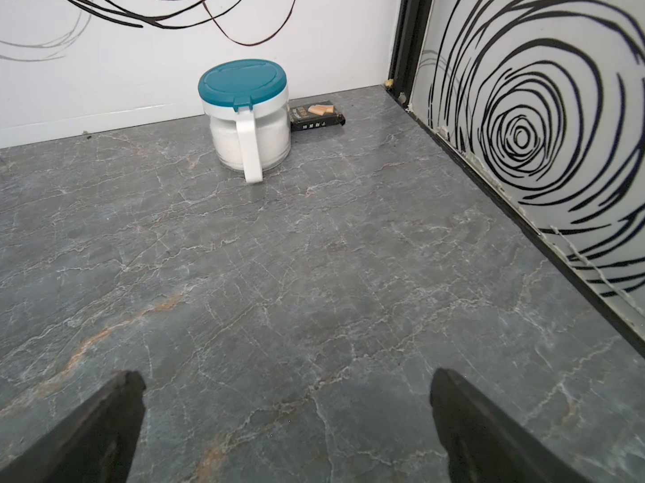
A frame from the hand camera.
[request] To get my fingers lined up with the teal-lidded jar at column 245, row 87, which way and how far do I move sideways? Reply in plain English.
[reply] The TCP must translate sideways to align with the teal-lidded jar at column 245, row 87, by 0.035 metres left.
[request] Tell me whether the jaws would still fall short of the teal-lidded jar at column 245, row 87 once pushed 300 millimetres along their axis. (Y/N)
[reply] N
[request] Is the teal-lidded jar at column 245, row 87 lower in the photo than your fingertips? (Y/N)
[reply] N.
